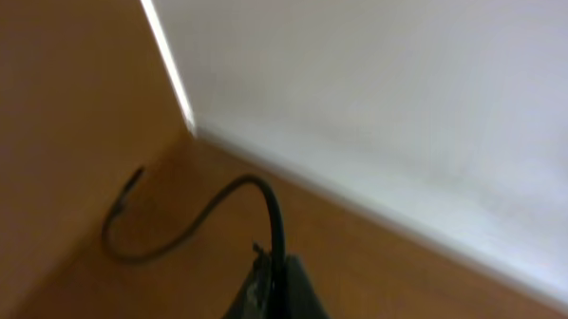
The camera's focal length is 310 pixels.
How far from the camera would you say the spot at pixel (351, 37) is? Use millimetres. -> 280
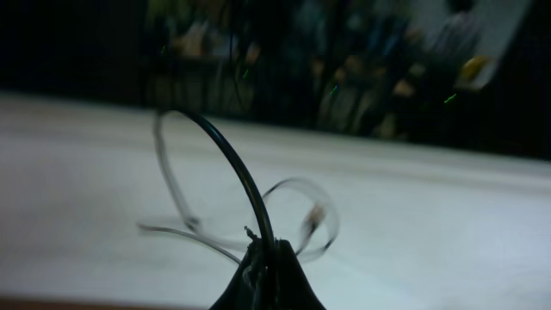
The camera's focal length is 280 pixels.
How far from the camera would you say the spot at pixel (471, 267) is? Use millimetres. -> 506
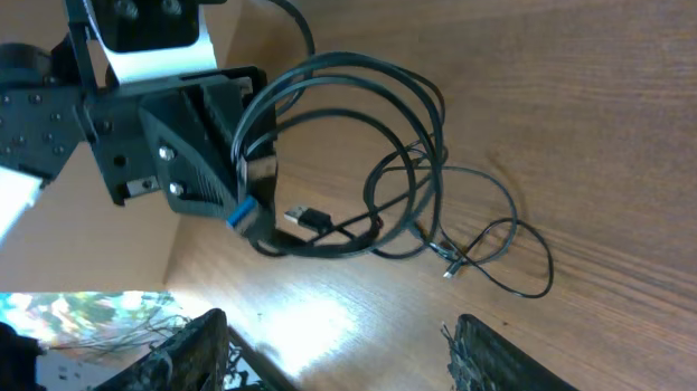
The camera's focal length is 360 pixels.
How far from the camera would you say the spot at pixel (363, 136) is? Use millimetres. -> 567
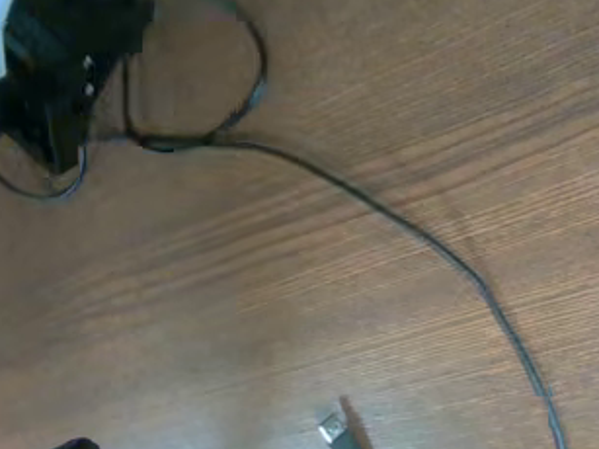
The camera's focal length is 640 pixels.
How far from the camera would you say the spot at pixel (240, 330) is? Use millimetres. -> 415
